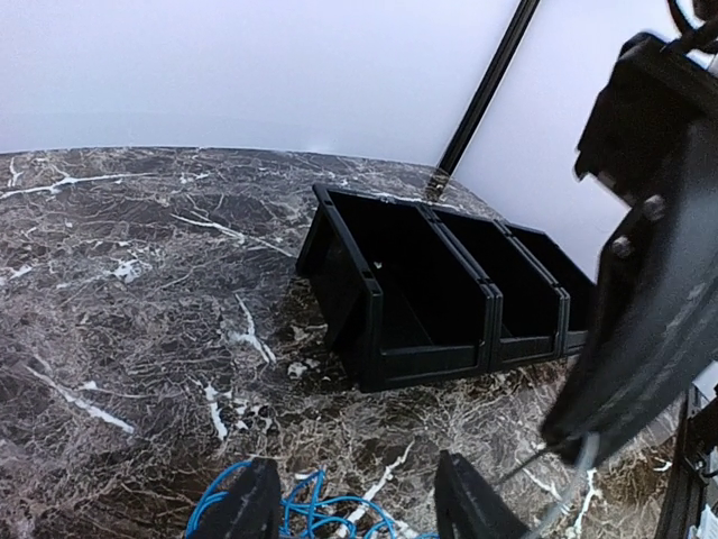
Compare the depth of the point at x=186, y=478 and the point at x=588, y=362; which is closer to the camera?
the point at x=588, y=362
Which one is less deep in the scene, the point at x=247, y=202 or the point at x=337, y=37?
the point at x=247, y=202
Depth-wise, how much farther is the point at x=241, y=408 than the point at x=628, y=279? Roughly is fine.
14 centimetres
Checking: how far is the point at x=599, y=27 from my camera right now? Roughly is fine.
57 centimetres
